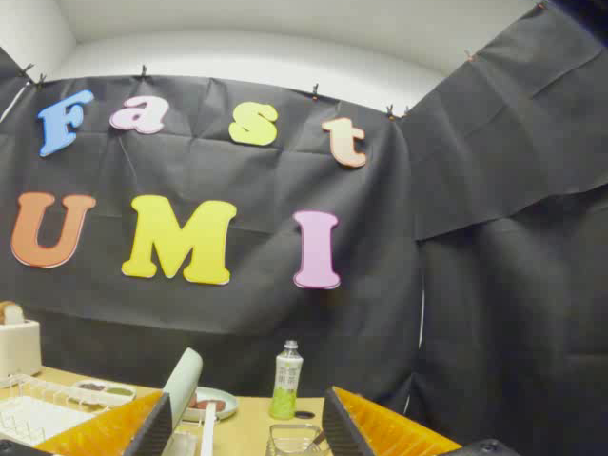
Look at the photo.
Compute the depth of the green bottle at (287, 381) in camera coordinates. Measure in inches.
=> I'd estimate 23.1 in.
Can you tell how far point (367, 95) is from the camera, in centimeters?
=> Its depth is about 152.0 cm.
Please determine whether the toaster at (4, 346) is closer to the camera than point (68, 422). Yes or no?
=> No.
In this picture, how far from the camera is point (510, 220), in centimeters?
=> Around 78.1 cm.
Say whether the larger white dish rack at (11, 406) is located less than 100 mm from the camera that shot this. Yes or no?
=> No.
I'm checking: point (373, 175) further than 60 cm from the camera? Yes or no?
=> Yes.
